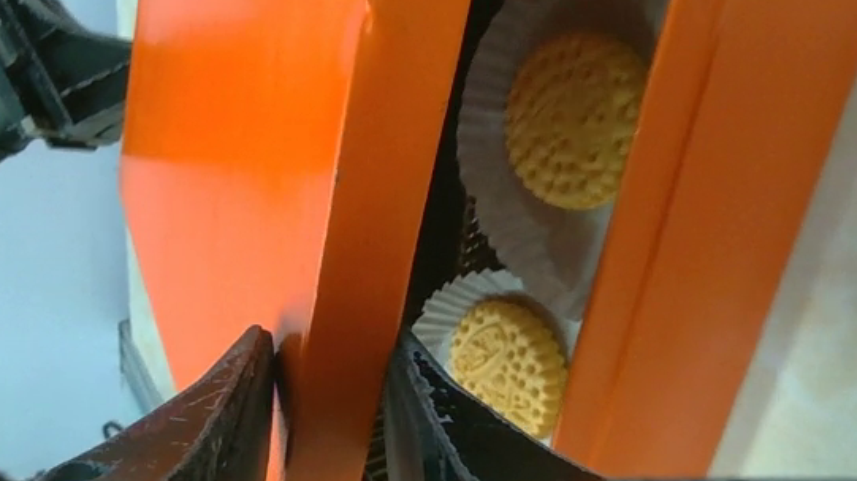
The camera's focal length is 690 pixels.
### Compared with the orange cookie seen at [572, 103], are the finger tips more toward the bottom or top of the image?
bottom

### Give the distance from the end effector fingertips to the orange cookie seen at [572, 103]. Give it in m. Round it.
0.10

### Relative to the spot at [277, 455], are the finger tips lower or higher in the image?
higher

